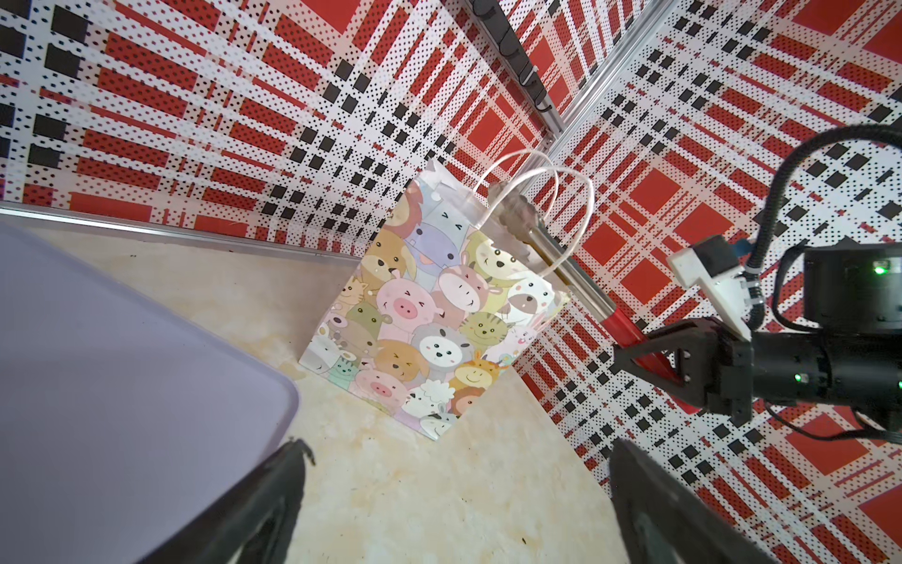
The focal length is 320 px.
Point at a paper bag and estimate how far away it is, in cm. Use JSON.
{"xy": [429, 313], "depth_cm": 34.5}
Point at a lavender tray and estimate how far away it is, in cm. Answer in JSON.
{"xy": [122, 365], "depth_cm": 27.3}
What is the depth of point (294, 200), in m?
0.53
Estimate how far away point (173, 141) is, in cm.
38.0
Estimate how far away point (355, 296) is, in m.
0.34
